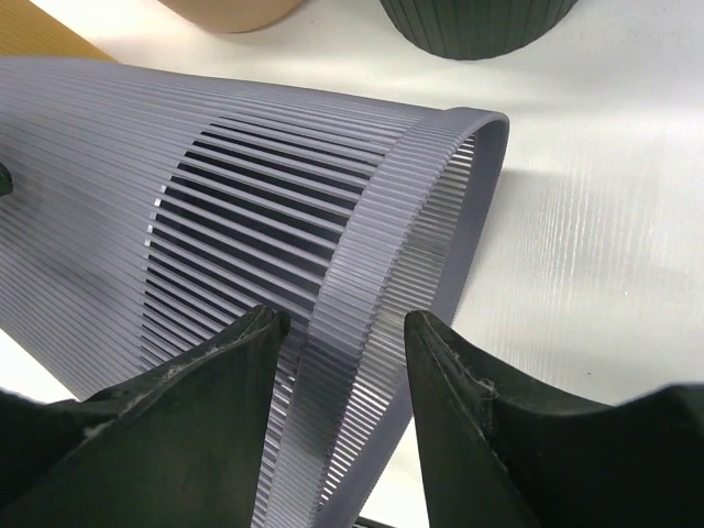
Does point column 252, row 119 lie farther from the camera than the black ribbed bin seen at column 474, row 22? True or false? false
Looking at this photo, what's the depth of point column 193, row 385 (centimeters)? 7.9 centimeters
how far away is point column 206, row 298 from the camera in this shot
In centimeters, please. 15.8 centimeters
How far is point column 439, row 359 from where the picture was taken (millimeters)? 96 millimeters
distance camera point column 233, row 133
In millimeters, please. 169 millimeters
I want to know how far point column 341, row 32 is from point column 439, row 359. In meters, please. 0.398 meters
